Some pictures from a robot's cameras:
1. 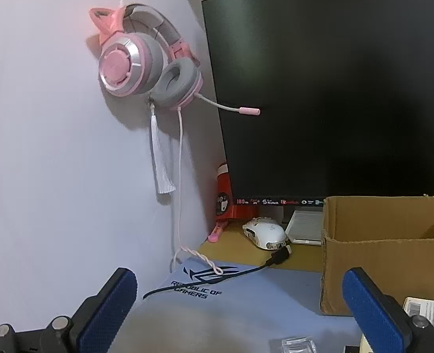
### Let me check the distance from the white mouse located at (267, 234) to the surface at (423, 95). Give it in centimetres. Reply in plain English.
Straight-line distance, the white mouse located at (267, 234) to the surface at (423, 95): 36.0 centimeters.

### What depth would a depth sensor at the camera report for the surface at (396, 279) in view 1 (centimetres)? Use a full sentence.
The camera sees the surface at (396, 279) in view 1 at a depth of 18.5 centimeters.

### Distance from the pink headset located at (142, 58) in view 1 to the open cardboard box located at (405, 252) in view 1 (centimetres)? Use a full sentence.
In the real scene, the open cardboard box located at (405, 252) in view 1 and the pink headset located at (142, 58) in view 1 are separated by 37.5 centimeters, point to point.

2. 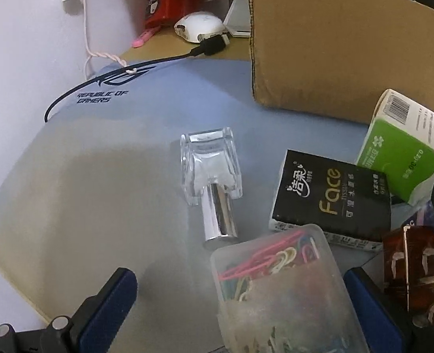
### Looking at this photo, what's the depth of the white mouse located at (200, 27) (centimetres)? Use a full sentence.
The white mouse located at (200, 27) lies at roughly 30.4 centimeters from the camera.

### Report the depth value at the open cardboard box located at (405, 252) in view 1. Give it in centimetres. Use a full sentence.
In camera coordinates, the open cardboard box located at (405, 252) in view 1 has a depth of 17.7 centimeters.

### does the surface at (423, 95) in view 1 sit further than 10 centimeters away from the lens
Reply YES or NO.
YES

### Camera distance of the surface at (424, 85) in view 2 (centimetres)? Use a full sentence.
Looking through the camera, the surface at (424, 85) in view 2 is about 11.4 centimeters away.

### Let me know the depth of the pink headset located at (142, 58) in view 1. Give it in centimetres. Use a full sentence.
The pink headset located at (142, 58) in view 1 lies at roughly 28.3 centimeters from the camera.

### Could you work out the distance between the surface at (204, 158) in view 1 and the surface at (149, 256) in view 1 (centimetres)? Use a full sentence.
The surface at (204, 158) in view 1 and the surface at (149, 256) in view 1 are 26.7 centimeters apart.

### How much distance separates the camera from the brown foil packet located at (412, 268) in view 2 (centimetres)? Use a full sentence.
The brown foil packet located at (412, 268) in view 2 is at a depth of 7.5 centimeters.

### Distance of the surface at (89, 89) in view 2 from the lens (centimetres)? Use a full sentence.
The camera sees the surface at (89, 89) in view 2 at a depth of 27.5 centimeters.

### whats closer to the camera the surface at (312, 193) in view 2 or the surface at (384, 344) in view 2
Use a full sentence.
The nearer to the camera, of the surface at (312, 193) in view 2 and the surface at (384, 344) in view 2, is the surface at (384, 344) in view 2.

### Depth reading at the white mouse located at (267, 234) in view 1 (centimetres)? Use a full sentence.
In camera coordinates, the white mouse located at (267, 234) in view 1 has a depth of 43.5 centimeters.

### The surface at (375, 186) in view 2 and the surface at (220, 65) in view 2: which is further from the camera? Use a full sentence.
Of the surface at (375, 186) in view 2 and the surface at (220, 65) in view 2, the one sitting further away is the surface at (220, 65) in view 2.

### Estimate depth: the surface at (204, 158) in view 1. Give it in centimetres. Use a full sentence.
The z-distance from the camera to the surface at (204, 158) in view 1 is 57.5 centimeters.

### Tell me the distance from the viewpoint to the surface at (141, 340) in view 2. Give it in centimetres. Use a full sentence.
By my estimate, the surface at (141, 340) in view 2 is 9.8 centimeters from the camera.

